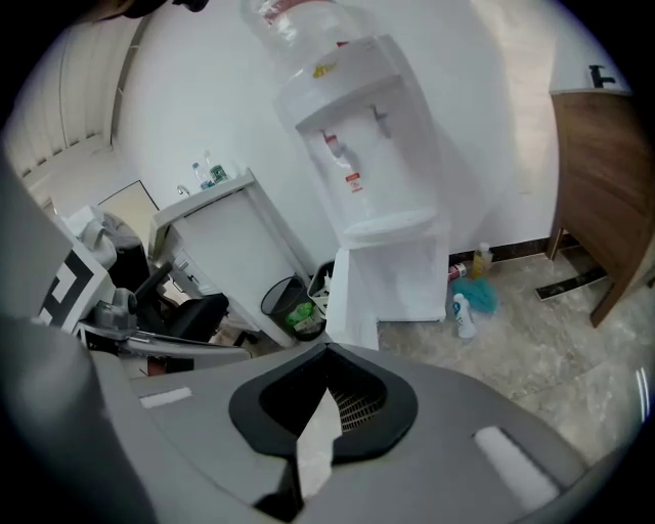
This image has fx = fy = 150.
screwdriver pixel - screwdriver not visible
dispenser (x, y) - (367, 134)
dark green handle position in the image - can't see any dark green handle
